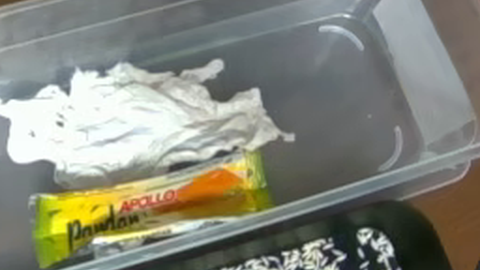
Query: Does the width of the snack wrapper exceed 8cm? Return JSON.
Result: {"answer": false}
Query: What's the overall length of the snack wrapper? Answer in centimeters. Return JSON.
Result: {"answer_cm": 13.4}
